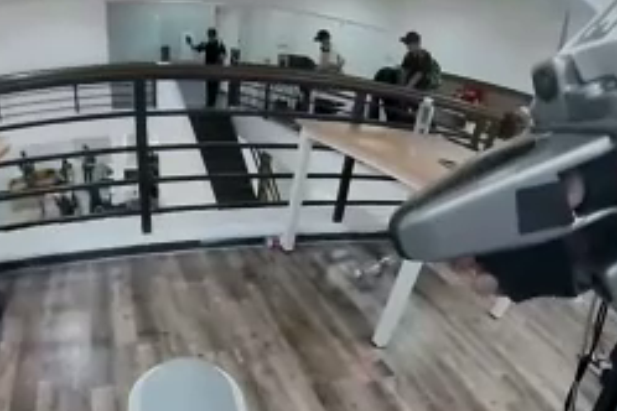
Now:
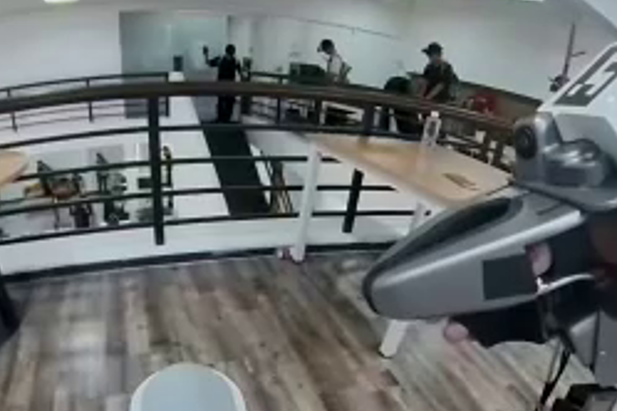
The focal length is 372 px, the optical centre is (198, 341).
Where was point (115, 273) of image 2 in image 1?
[100, 262]
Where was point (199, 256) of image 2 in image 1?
[187, 245]
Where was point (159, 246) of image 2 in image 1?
[146, 234]
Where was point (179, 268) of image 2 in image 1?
[167, 257]
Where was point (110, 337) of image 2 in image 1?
[95, 328]
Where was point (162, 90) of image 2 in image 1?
[149, 73]
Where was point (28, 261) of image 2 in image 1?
[11, 250]
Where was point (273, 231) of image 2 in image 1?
[262, 220]
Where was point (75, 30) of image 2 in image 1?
[61, 20]
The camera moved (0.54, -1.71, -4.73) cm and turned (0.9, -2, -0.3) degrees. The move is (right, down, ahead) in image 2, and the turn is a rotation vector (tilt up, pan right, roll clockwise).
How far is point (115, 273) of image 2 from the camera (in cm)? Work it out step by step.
Match in image 1: (100, 262)
Lens distortion: small
Without the rotation = (100, 262) rotated by (-0.9, 2, 0.3) degrees = (114, 268)
Shift in y = 268 - 273 = -5 px, too small to triangulate
Estimated depth: about 203.6 cm
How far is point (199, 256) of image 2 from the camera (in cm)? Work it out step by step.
Match in image 1: (187, 245)
Lens distortion: small
Without the rotation = (187, 245) rotated by (-0.9, 2, 0.3) degrees = (200, 251)
Shift in y = 251 - 256 = -5 px, too small to triangulate
Estimated depth: about 212.4 cm
